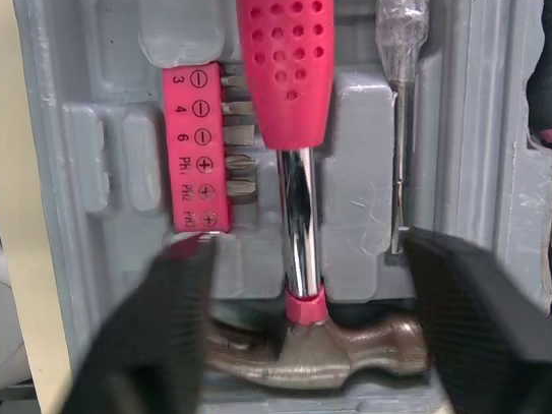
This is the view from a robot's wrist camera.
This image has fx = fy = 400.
Operator: Tell me the distance from the viewpoint to the point at (287,59). No need to be exact.
Robot: approximately 10 centimeters
Operator: What's the distance to the point at (353,113) from the camera position? No need to be exact.
Robot: approximately 11 centimeters
Operator: Quick one: depth of the point at (482,43)? No need to be exact.
Robot: approximately 11 centimeters
Operator: Looking at this photo, what's the depth of the point at (234,397)? No need to be exact.
Robot: approximately 13 centimeters
Operator: Is it more than 20 centimeters from the camera to the point at (542,268)?
Robot: no
Operator: For this image, is the point at (452,108) less than 4 centimeters away from the camera?
Robot: no
Operator: 20 centimeters — is the point at (454,68) closer than that to the camera?
Robot: yes
Operator: If I drew a straight line from the point at (454,68) to the point at (482,43), how long would it be? No need to be exact.
Robot: approximately 1 centimeter
